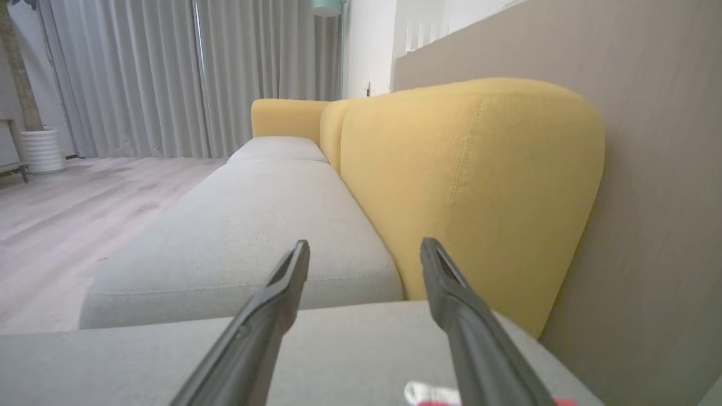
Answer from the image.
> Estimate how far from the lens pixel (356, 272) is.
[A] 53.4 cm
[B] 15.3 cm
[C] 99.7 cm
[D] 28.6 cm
A
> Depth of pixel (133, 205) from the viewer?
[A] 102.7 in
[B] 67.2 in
B
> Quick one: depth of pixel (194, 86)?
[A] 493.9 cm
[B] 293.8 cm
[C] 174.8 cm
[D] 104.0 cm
B
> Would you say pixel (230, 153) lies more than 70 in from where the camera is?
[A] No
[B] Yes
B
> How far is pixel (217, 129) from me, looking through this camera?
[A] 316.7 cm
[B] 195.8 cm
A
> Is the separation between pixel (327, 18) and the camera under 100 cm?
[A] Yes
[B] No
B
